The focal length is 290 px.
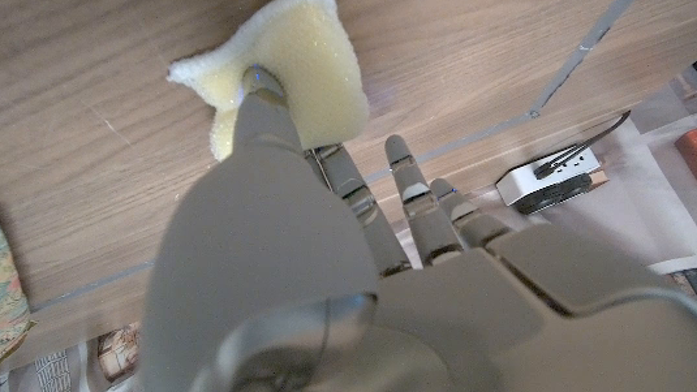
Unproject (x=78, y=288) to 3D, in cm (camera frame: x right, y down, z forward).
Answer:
(-28.0, 8.9, 31.0)

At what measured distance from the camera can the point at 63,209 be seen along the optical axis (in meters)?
0.181

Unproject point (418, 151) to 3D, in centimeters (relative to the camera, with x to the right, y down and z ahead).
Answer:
(6.9, -4.0, 28.2)

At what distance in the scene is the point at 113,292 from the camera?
36.3 cm

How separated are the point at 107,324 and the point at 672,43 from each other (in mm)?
824

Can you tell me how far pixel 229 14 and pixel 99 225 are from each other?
186 millimetres

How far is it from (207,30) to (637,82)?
0.435m

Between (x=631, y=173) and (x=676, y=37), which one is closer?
(x=676, y=37)

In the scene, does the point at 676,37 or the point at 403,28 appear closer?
the point at 403,28

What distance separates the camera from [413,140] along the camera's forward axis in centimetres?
25.4

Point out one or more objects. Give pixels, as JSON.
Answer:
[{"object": "sponge", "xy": [288, 65]}]

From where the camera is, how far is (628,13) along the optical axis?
0.191m

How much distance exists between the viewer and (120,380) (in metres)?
0.562

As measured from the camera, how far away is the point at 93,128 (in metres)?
0.136

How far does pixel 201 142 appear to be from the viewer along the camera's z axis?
0.167 meters

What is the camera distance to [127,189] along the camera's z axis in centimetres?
18.4
